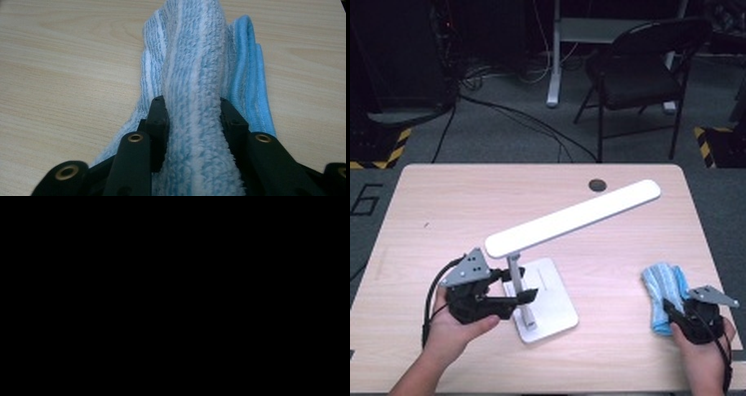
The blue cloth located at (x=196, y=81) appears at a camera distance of 7.9 centimeters.
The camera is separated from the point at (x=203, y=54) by 8.3 centimeters.
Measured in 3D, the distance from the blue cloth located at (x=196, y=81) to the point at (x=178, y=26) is 3.4 centimeters.
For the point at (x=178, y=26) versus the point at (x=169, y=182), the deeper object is the point at (x=178, y=26).
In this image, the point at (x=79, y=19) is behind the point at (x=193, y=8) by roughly 9.3 centimeters.
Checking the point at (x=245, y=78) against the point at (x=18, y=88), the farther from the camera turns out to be the point at (x=18, y=88).
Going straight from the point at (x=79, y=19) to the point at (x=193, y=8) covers 14.8 centimeters.
